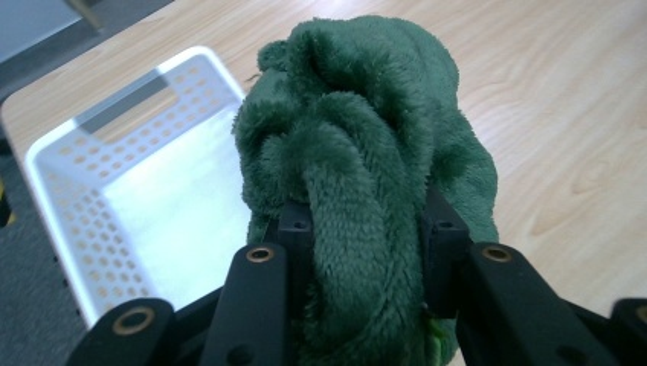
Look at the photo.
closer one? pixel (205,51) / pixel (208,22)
pixel (205,51)

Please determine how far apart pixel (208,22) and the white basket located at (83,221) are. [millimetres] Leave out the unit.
272

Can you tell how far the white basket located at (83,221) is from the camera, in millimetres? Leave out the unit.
266

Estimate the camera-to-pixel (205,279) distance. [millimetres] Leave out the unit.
290

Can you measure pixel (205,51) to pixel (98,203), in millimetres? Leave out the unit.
172

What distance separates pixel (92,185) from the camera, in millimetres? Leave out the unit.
314

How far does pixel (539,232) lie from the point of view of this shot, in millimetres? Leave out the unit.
281

